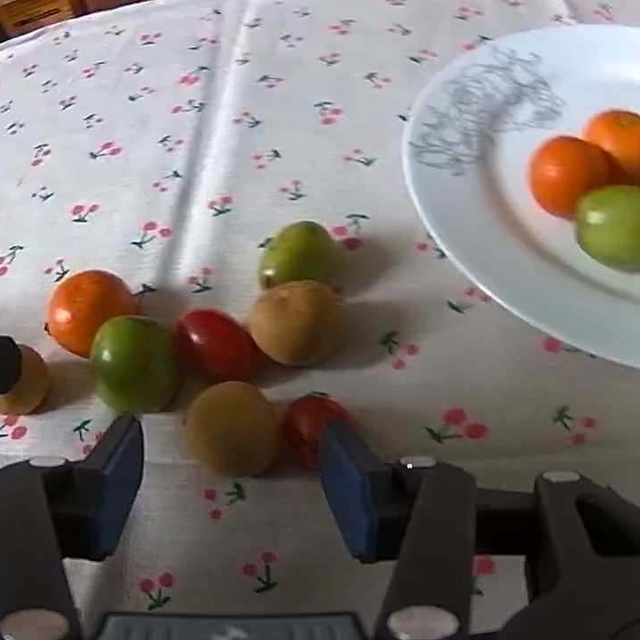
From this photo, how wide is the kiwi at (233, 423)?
Around 27 mm, I'd say.
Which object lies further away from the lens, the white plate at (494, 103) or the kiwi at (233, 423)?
The farther one is the white plate.
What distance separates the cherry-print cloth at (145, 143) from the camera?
Roughly 318 mm from the viewpoint.
